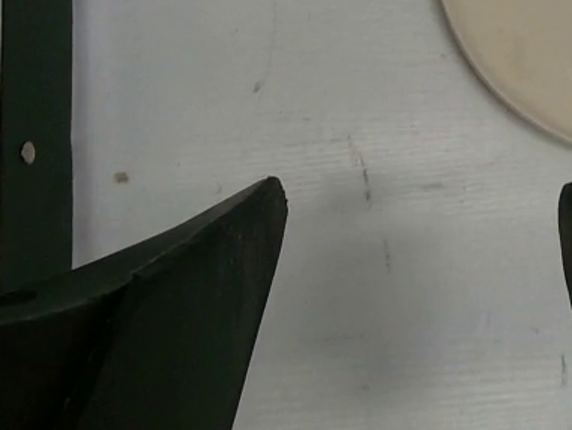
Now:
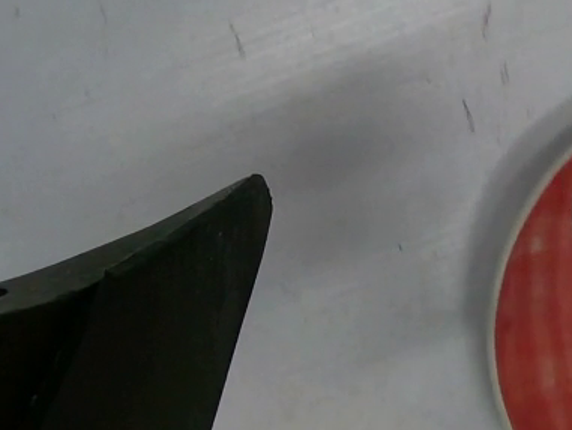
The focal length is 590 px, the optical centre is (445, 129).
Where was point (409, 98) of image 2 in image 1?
[516, 342]
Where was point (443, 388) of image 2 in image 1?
out of view
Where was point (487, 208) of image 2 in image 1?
out of view
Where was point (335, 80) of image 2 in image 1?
[458, 311]
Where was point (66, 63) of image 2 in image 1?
hidden
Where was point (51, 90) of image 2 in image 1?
hidden
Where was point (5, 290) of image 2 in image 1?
on the gripper
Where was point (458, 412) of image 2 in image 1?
out of view
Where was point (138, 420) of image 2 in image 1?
on the gripper
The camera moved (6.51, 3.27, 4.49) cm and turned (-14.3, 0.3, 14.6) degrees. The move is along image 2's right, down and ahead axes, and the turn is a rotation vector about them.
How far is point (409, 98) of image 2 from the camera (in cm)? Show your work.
Same point in image 1: (516, 342)
Lens distortion: small
Corrected for the turn = (516, 342) rotated by (14.3, -0.3, -14.6) degrees = (540, 165)
Parallax in x = 540 - 409 = 131 px
Pixels from centre = 540 - 445 = 95 px
Depth = (focal length * move right - pixels from centre * move ahead) / parallax = (590 * 6.51 - 95 * 4.49) / 131 = (3840.9 - 426.55) / 131 = 3414.35 / 131 = 26.1 cm
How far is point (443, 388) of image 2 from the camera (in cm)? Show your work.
Same point in image 1: out of view, so can't triangulate
Depth: about 27.3 cm
